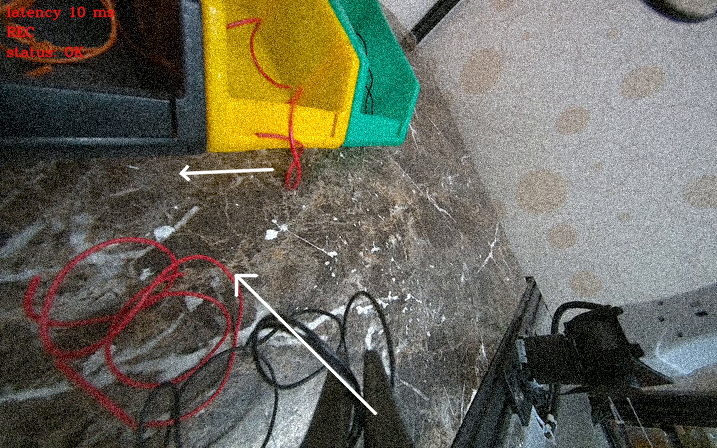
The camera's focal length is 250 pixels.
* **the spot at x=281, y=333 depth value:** 16.5 centimetres
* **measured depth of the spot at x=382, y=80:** 31.4 centimetres
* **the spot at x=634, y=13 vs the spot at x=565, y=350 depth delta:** 13.9 centimetres
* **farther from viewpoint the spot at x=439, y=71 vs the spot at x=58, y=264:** the spot at x=439, y=71
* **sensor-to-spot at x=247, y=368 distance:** 14.5 centimetres
